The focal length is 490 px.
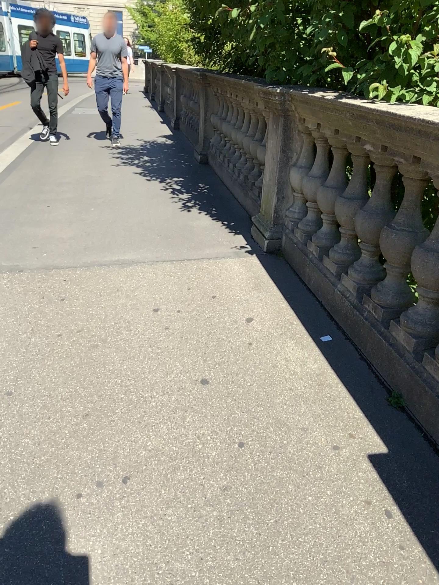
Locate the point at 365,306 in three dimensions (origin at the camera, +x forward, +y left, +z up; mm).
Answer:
(2271, -678, -72)

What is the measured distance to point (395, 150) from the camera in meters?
1.95

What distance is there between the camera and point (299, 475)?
1.61 metres

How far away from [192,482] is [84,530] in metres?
0.35

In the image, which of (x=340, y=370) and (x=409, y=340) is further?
(x=340, y=370)

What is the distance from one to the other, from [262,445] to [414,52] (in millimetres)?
1736

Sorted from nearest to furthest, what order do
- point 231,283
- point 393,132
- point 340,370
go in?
point 393,132, point 340,370, point 231,283

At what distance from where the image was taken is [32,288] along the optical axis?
2854mm

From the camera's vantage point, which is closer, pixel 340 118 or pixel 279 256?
pixel 340 118

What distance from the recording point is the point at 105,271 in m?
3.09

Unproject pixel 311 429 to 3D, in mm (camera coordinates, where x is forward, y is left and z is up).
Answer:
(1812, -337, -517)

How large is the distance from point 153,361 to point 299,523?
1000mm

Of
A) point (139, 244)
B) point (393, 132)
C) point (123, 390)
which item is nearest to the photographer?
point (393, 132)

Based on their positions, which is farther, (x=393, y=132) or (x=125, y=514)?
(x=393, y=132)

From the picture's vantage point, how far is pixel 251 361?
2225 mm

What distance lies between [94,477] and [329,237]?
5.99 feet

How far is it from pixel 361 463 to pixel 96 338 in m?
1.34

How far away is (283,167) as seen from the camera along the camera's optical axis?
3270 millimetres

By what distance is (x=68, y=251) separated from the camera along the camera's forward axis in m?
3.42

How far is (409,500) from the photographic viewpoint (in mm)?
1524

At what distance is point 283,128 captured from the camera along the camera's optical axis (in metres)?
3.25

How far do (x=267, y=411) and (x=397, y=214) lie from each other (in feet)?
3.26

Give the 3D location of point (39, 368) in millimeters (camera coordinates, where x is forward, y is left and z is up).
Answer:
(2129, 793, -337)
